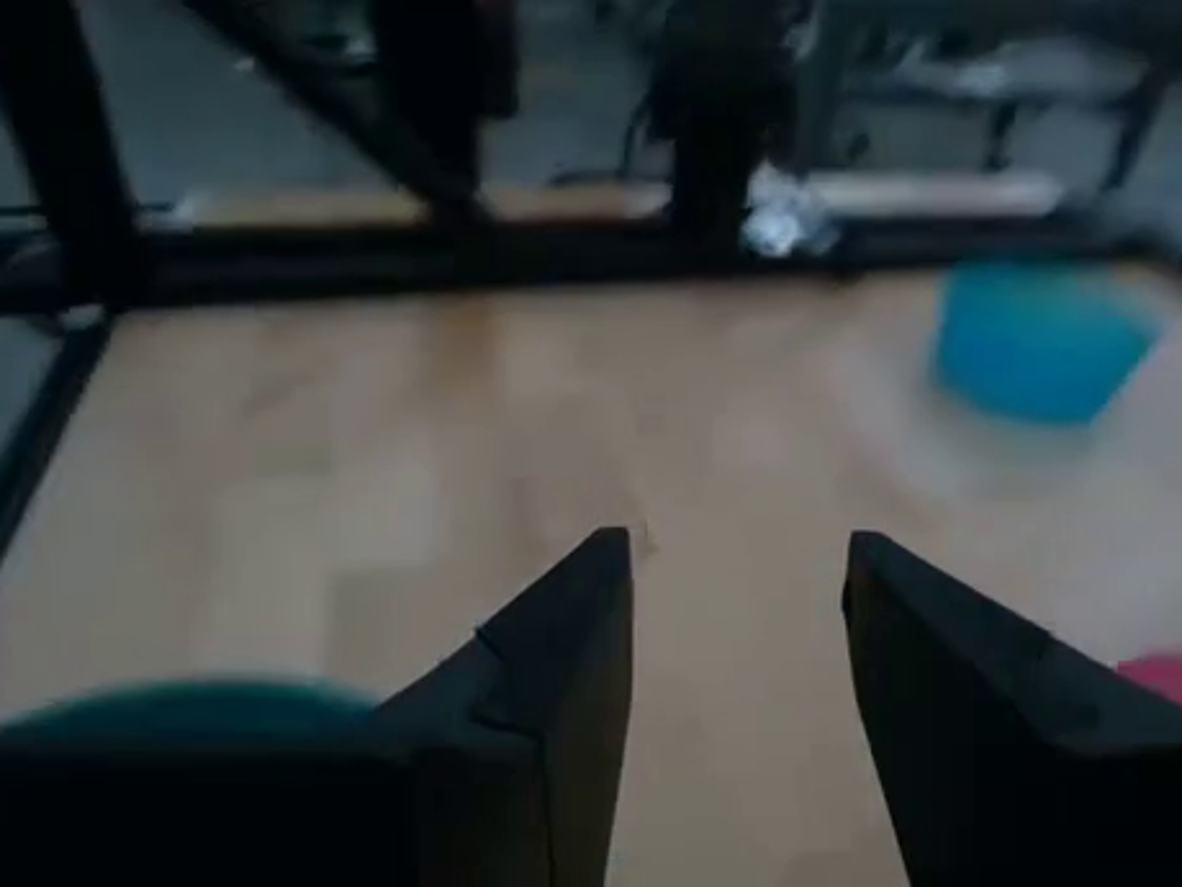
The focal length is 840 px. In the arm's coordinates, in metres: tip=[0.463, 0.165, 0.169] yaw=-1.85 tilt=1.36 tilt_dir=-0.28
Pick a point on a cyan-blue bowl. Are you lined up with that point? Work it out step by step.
Cyan-blue bowl: at (1041, 335)
Going straight down, the gripper lands: below the picture
Gap right in the picture ~ 0.206 m
Gap up in the picture ~ 0.331 m
Picture right, in the arm's axes = (cos(yaw), sin(yaw)) = (cos(-1.85), sin(-1.85)) = (-0.276, -0.961)
Picture up, in the arm's axes = (-sin(yaw), cos(yaw)) = (0.961, -0.276)
Move = gap right * picture right + gap up * picture up = 0.206 * (-0.276, -0.961) + 0.331 * (0.961, -0.276) = (0.261, -0.289) m
New position = tip + move = (0.463, 0.165) + (0.261, -0.289) = (0.724, -0.124) m
Length of the move = sqrt(0.261**2 + (-0.289)**2) = 0.389 m
Lined up (within 0.02 m)? 0.389 >= 0.02, so no
